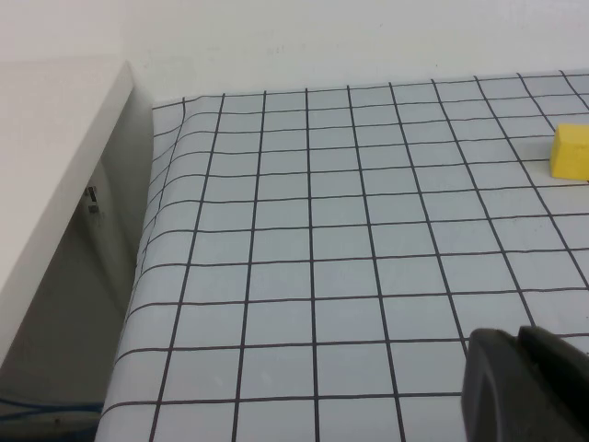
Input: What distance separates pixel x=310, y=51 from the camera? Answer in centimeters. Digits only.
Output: 65.2
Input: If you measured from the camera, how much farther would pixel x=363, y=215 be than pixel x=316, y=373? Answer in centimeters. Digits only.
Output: 12.2
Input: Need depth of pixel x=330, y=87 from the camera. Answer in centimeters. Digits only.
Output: 68.0
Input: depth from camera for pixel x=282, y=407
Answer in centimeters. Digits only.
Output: 34.5
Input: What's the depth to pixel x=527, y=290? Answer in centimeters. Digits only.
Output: 40.8
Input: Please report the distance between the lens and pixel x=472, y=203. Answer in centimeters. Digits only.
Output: 48.9
